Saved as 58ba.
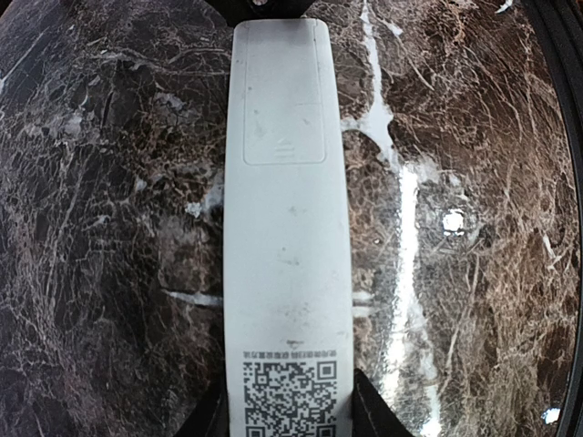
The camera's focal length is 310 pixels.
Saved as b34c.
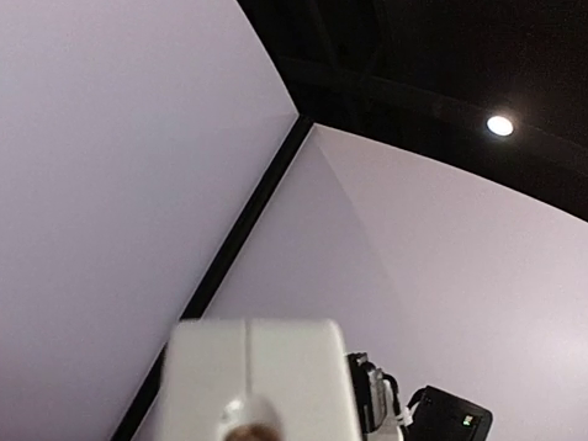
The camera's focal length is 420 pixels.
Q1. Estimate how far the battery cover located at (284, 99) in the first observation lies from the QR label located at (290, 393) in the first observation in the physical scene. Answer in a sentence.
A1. In the real scene, the QR label located at (290, 393) in the first observation and the battery cover located at (284, 99) in the first observation are separated by 86 mm, point to point.

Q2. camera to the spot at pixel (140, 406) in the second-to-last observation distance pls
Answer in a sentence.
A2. From the lens, the spot at pixel (140, 406) in the second-to-last observation is about 94 mm away.

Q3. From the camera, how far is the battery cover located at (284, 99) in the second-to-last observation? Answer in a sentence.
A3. Looking through the camera, the battery cover located at (284, 99) in the second-to-last observation is about 93 mm away.

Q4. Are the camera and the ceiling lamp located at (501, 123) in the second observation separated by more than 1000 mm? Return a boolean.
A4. True

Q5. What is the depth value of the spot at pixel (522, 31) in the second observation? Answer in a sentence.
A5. The camera is separated from the spot at pixel (522, 31) in the second observation by 2045 mm.

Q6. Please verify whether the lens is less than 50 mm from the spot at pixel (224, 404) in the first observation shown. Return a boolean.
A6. False

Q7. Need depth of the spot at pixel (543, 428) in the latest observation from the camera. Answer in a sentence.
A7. The camera is separated from the spot at pixel (543, 428) in the latest observation by 599 mm.

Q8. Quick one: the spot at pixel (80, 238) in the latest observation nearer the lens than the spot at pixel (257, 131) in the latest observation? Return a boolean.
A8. True

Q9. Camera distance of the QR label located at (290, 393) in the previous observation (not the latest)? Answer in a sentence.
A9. From where the picture was taken, the QR label located at (290, 393) in the previous observation (not the latest) is about 75 mm away.

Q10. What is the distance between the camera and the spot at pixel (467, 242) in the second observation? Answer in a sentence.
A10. The spot at pixel (467, 242) in the second observation appears at a camera distance of 777 mm.

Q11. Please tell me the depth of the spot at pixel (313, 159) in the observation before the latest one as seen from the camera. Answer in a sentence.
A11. The spot at pixel (313, 159) in the observation before the latest one appears at a camera distance of 89 mm.

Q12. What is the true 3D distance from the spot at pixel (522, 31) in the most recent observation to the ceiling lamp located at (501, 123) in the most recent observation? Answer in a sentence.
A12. Going straight from the spot at pixel (522, 31) in the most recent observation to the ceiling lamp located at (501, 123) in the most recent observation covers 568 mm.

